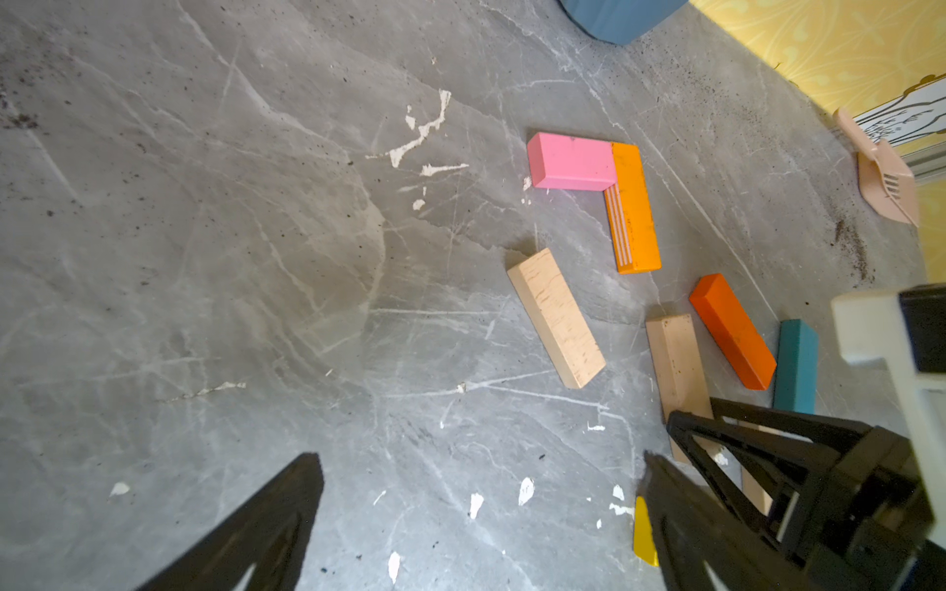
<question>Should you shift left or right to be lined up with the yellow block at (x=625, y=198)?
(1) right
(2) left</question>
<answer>1</answer>
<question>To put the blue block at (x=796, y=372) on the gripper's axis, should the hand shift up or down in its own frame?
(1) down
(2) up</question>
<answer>1</answer>
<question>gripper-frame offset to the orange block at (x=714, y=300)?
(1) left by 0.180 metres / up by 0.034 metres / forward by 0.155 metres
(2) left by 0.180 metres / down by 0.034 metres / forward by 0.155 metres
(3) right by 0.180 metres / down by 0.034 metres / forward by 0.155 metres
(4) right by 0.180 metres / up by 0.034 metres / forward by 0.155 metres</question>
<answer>3</answer>
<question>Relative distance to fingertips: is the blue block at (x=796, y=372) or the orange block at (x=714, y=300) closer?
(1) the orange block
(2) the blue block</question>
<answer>1</answer>
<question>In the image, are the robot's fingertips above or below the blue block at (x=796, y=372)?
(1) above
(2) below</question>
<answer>2</answer>
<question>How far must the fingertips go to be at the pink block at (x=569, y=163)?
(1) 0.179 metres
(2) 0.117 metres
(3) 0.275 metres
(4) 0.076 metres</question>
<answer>1</answer>
